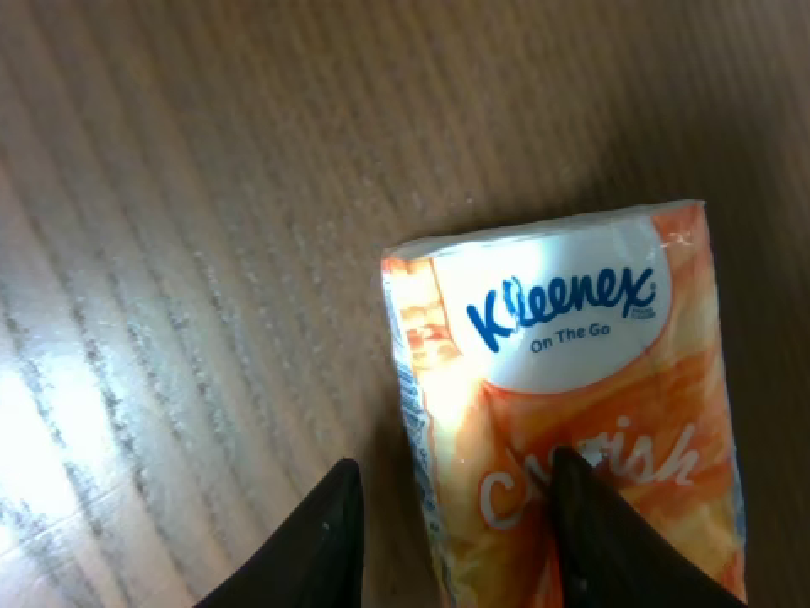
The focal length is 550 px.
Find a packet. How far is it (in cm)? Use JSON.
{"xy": [554, 313], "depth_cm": 8.3}
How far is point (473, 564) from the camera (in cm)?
8.5
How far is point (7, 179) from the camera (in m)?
0.09
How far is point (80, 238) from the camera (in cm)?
9.4
